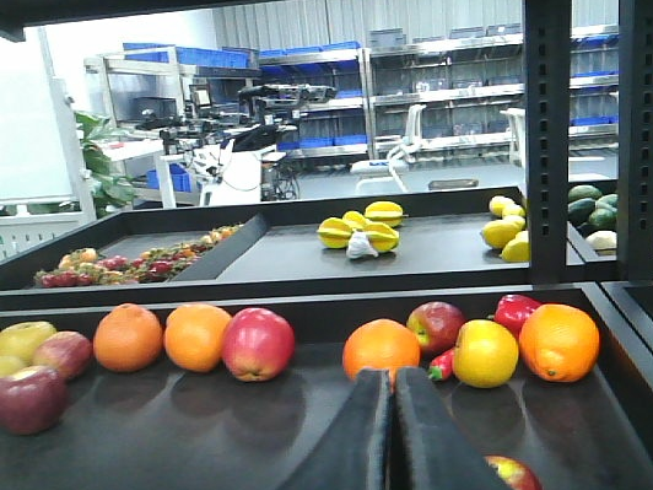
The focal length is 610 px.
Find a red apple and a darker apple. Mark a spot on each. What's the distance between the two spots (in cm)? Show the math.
Red apple: pixel (258, 350), depth ≈ 77.8 cm
Darker apple: pixel (66, 353), depth ≈ 84.4 cm
Offset across the image ≈ 27.6 cm
Depth offset = 84.4 - 77.8 = 6.6 cm
Distance = √(offset across the image² + depth offset²) = √(27.6² + 6.6²) = 28.4 cm
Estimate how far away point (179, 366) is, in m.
0.883
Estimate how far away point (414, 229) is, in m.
1.563
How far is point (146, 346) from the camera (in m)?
0.862
